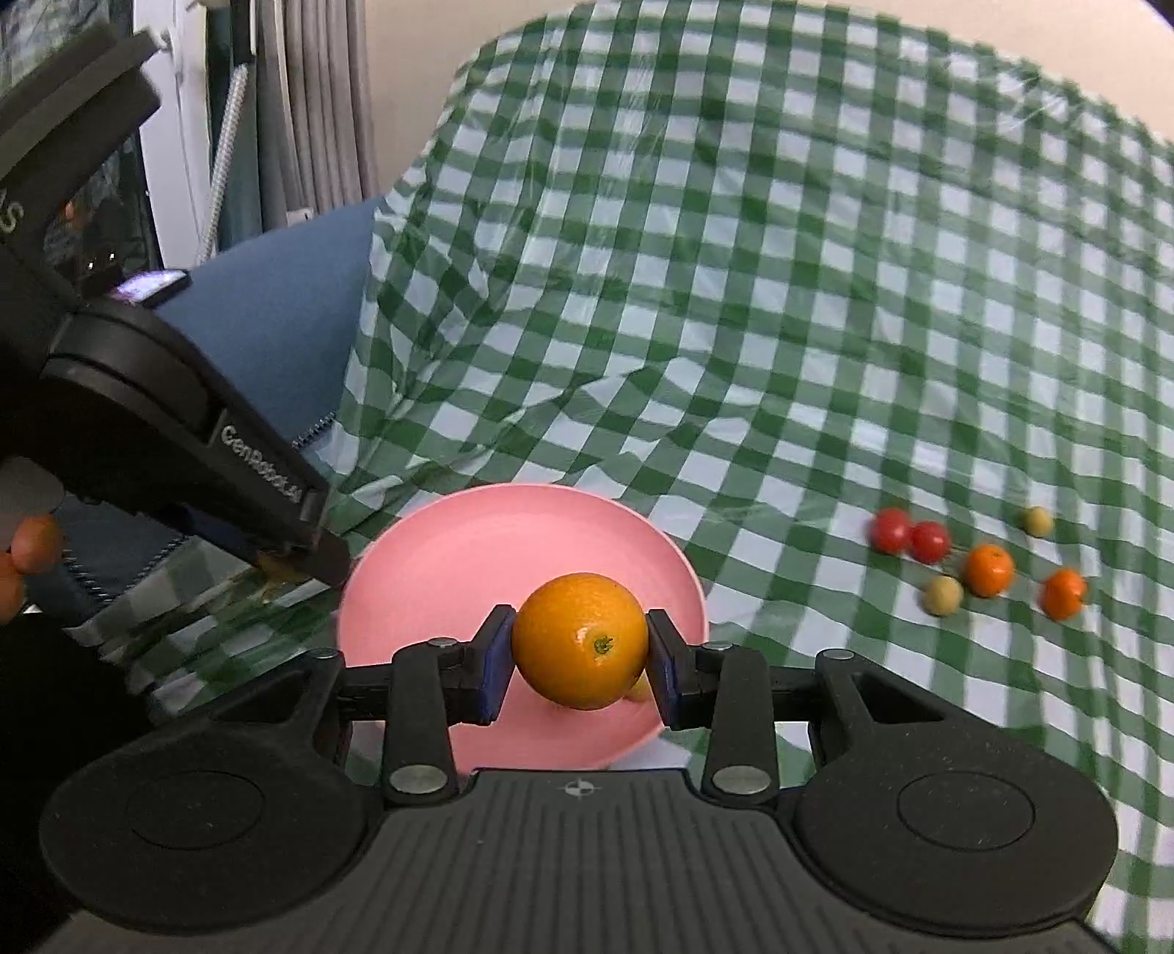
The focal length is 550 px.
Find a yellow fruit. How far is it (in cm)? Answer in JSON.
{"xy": [580, 630], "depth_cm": 12.2}
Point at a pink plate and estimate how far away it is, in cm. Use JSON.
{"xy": [483, 548], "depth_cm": 34.0}
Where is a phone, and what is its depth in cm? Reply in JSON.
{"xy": [148, 289], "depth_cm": 28.5}
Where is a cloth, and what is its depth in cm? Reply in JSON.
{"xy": [760, 276], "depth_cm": 49.5}
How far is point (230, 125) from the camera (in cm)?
51.5
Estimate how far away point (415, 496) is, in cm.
38.1
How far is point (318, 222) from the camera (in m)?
0.433
